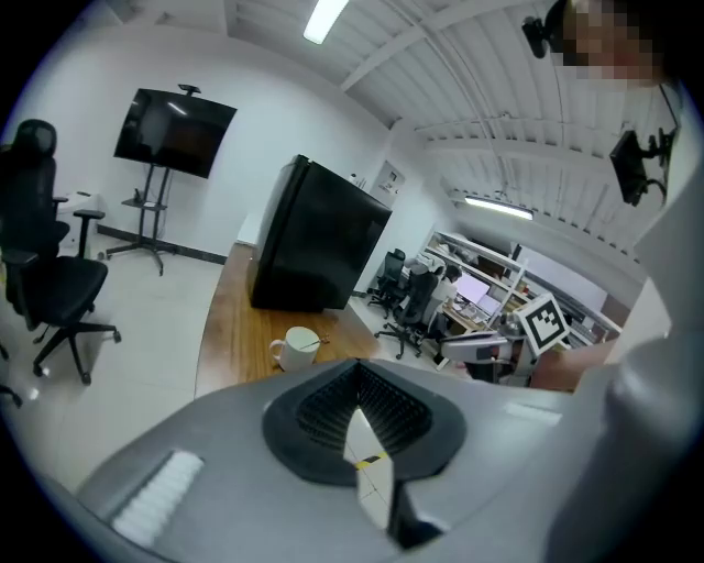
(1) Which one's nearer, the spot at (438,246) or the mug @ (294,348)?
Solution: That would be the mug @ (294,348).
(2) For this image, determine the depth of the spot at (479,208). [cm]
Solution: Approximately 314.2 centimetres.
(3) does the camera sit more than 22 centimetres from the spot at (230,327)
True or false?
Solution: True.
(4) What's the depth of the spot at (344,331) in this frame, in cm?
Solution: Around 62.7 centimetres.
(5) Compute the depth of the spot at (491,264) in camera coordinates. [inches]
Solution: I'd estimate 137.5 inches.
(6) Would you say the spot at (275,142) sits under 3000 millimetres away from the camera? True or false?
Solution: True.
